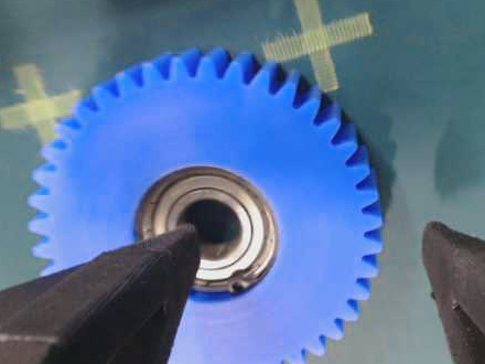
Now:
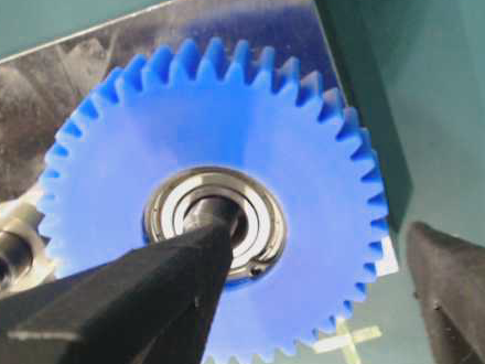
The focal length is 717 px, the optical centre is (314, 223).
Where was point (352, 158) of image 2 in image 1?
moved
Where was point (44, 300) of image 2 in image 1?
on the gripper
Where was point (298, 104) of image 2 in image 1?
moved
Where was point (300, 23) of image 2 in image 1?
out of view
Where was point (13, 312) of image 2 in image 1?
on the gripper
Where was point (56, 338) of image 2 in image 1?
on the gripper
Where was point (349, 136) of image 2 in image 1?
moved
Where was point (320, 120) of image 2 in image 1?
moved
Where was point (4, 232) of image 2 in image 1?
out of view
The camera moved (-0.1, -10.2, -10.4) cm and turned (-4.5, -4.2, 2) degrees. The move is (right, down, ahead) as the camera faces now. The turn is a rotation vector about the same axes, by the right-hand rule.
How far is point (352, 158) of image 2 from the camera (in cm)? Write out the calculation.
In image 1: it moved, so can't triangulate
Depth ≈ 16.6 cm
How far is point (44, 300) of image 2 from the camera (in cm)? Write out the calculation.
In image 1: it moves with the camera, so can't triangulate
Depth ≈ 10.2 cm
